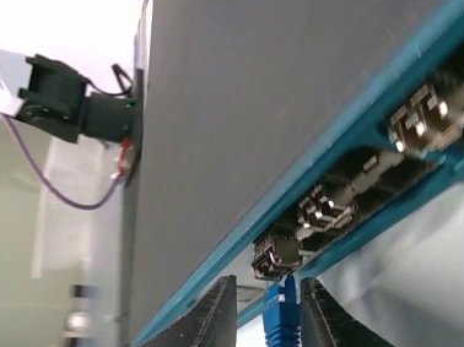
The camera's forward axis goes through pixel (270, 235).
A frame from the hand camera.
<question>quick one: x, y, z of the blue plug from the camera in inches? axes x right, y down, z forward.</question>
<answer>(0.1, 1.2, 5.8)</answer>
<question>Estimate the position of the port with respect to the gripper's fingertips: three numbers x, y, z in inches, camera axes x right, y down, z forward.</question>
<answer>(0.1, -0.4, -0.4)</answer>
